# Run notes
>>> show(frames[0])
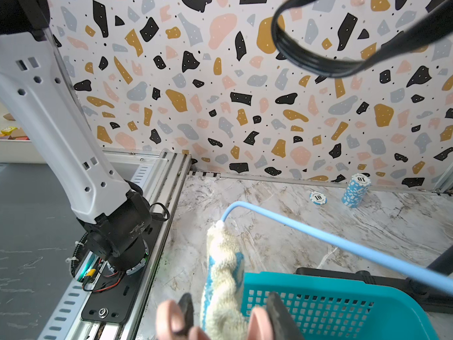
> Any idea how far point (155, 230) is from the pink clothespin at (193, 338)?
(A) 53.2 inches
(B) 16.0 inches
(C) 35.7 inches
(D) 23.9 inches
B
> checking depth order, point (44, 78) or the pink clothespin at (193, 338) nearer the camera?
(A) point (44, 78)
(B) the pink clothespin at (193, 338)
B
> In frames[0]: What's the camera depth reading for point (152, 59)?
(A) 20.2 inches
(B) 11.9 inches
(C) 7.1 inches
A
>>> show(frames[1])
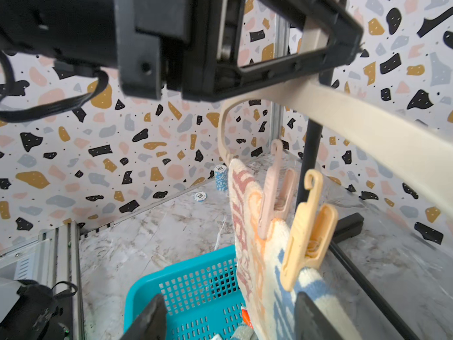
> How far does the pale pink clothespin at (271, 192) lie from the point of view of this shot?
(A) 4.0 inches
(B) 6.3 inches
B
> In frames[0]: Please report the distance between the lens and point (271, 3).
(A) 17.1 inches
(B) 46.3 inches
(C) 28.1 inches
A
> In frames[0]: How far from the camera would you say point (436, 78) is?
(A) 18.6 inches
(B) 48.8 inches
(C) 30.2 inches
A
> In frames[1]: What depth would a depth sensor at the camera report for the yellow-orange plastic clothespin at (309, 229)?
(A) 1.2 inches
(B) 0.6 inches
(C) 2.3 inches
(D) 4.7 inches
D
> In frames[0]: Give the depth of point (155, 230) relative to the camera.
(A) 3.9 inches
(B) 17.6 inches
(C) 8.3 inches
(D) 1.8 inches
B
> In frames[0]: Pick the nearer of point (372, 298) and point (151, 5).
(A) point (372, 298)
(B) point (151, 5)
A
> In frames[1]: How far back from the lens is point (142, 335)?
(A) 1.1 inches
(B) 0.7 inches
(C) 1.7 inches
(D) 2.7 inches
D
